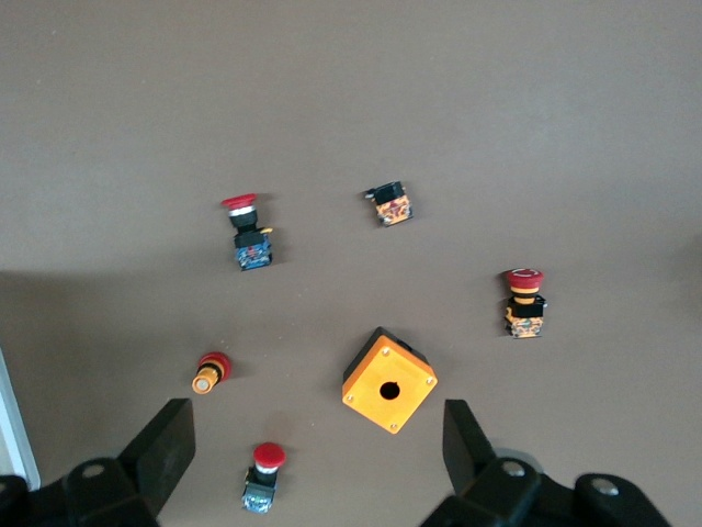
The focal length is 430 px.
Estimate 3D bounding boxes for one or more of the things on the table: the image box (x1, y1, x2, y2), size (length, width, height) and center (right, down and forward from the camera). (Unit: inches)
1. yellow button box: [342, 327, 438, 434], [3.4, 3.2, 2.4], [1.5, 4.8, 18.7] in
2. red emergency stop button: [507, 269, 544, 289], [1.3, 0.6, 1.3], [7.6, 0.6, 18.6] in
3. red emergency stop button: [253, 442, 286, 470], [1.4, 0.6, 1.2], [-3.9, 9.1, 20.1] in

